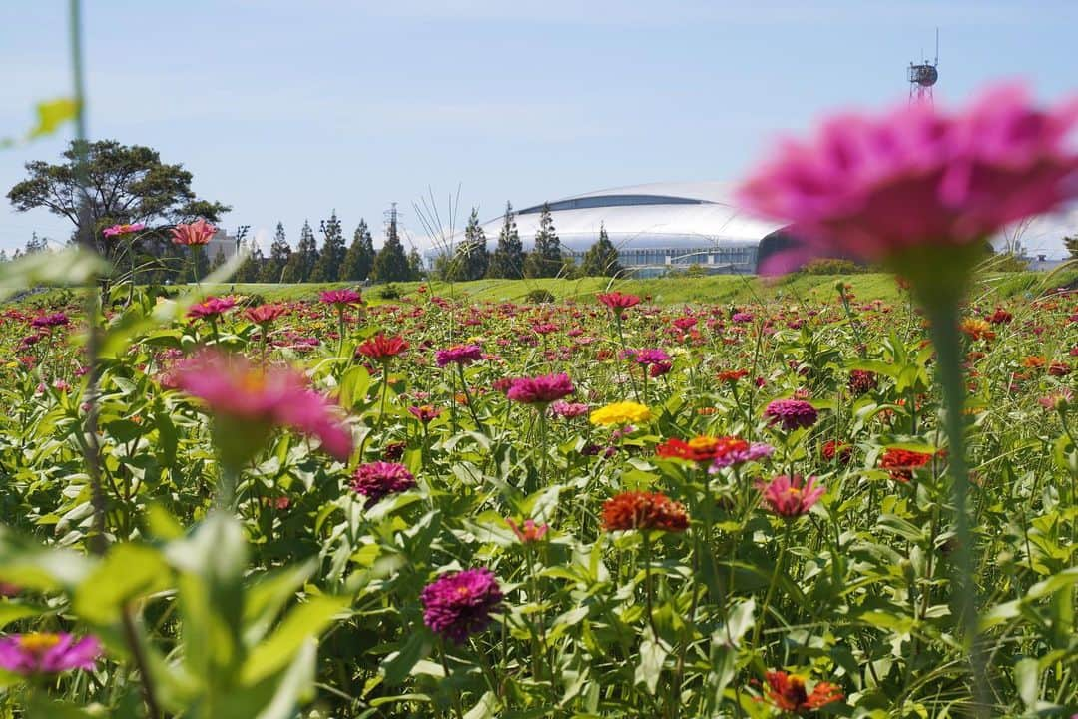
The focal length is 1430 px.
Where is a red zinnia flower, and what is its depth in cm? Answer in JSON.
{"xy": [644, 513], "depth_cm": 117.3}
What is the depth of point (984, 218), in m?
0.98
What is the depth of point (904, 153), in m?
0.98
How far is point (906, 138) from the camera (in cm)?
98.7
